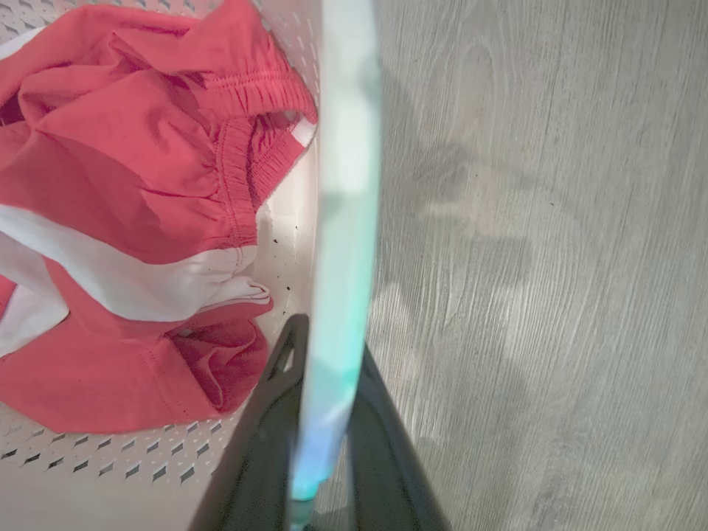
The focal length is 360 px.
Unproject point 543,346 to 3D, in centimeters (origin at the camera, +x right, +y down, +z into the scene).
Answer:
(19.9, 8.5, 40.3)

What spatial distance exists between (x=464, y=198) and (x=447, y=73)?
12.7cm

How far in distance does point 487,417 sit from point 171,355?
14.21 inches

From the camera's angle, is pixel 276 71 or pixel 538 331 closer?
pixel 276 71

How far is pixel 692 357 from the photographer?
15.73 inches

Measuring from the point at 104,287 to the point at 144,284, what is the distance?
0.017 metres

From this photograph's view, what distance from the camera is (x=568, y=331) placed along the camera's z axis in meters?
0.400

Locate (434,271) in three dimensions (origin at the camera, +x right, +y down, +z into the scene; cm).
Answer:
(8.2, 0.5, 39.2)

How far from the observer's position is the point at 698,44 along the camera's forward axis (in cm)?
36.6

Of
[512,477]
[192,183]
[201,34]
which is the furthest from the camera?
[512,477]

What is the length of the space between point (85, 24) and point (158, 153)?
0.216ft

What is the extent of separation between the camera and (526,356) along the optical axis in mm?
405

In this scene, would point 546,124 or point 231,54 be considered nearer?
point 231,54

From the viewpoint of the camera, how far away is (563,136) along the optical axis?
1.238ft

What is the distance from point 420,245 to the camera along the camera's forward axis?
15.33 inches

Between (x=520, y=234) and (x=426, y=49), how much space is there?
0.688ft

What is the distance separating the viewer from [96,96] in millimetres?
142

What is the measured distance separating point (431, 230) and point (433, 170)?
0.061m

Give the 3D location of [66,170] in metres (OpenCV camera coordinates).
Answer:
(-0.123, -0.041, 0.141)

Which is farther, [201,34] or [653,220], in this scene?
[653,220]

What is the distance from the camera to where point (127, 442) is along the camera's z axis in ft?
0.544

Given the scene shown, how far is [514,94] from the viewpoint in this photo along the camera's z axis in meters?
0.374

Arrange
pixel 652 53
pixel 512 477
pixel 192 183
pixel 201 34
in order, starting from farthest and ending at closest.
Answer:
pixel 512 477 → pixel 652 53 → pixel 192 183 → pixel 201 34
